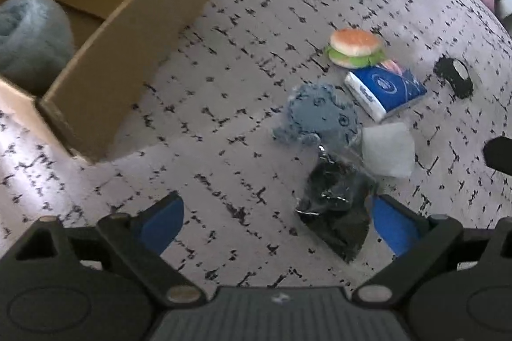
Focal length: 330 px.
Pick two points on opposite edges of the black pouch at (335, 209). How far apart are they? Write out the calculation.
Physical size ≈ 6.3 cm
Opposite edges: (324, 241), (354, 157)
Apparent size = √((354 − 324)² + (241 − 157)²) = 89 px
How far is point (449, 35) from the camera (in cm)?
38.6
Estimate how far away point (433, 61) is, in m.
0.35
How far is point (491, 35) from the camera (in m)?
0.42
